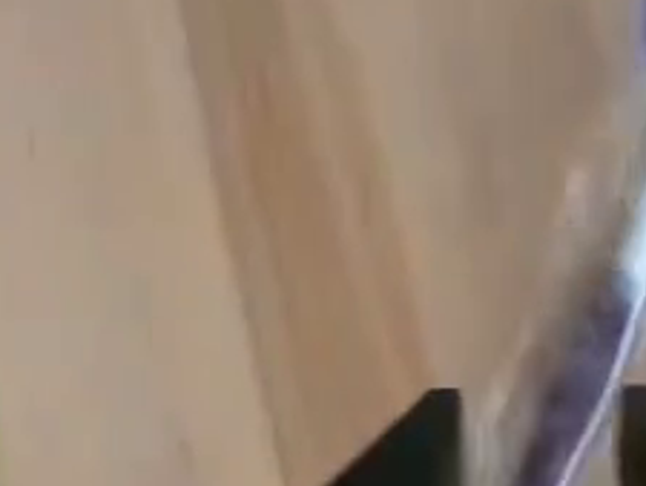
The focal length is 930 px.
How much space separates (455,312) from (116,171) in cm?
7.3

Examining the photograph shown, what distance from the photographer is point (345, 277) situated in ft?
0.58

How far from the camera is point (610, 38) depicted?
0.536 ft

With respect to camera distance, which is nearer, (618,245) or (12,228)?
(618,245)

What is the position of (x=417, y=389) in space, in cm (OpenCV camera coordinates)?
(1.8, 2.7, 17.1)

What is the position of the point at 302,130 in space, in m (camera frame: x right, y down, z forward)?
(-0.003, -0.021, 0.181)

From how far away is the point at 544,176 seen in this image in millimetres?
166

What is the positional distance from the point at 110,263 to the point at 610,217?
9.7 centimetres

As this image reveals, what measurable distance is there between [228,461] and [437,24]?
91mm

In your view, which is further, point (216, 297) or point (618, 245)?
point (216, 297)

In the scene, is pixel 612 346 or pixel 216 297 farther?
pixel 216 297

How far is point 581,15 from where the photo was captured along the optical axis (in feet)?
0.54

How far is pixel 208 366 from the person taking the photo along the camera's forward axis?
0.603 ft

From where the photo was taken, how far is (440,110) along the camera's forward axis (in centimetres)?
17.3

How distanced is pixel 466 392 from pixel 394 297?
22 mm

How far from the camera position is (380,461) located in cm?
8.4

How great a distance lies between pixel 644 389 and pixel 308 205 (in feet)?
0.30

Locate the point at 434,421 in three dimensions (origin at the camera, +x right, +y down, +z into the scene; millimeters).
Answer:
(12, 18, 94)

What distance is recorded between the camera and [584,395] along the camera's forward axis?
16.1 cm

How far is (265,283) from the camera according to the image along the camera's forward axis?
18.1 cm

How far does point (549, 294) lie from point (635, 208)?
0.02 metres
